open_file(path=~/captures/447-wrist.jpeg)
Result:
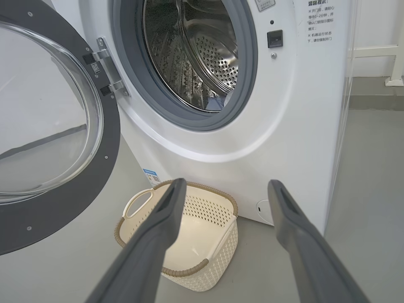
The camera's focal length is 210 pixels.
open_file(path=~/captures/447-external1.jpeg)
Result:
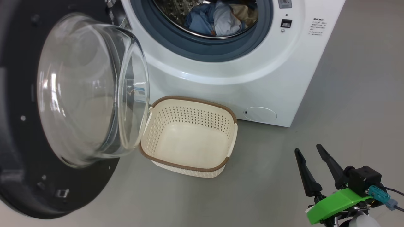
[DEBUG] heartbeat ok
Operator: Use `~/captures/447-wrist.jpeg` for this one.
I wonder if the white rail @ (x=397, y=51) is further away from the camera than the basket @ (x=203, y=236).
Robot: Yes.
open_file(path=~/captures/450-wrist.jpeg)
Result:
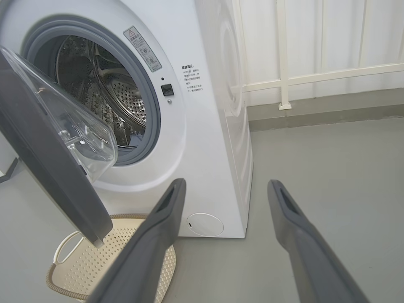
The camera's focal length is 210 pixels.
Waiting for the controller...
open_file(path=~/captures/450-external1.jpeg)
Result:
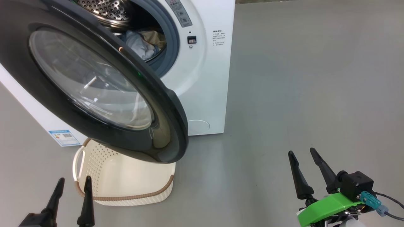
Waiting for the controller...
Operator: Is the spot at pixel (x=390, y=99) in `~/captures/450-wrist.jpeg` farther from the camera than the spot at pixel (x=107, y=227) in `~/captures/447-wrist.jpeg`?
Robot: Yes.
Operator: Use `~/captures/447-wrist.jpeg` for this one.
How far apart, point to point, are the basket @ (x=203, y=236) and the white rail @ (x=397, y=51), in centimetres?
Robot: 98.8 cm.
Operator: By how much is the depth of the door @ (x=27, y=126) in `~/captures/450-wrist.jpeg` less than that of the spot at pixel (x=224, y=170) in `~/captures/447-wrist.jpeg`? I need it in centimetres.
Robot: 27.7 cm.
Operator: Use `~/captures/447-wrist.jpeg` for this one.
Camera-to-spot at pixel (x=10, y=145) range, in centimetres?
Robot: 40.5 cm.
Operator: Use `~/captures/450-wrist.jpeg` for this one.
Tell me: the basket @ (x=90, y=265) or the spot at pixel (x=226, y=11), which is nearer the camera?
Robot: The spot at pixel (x=226, y=11).
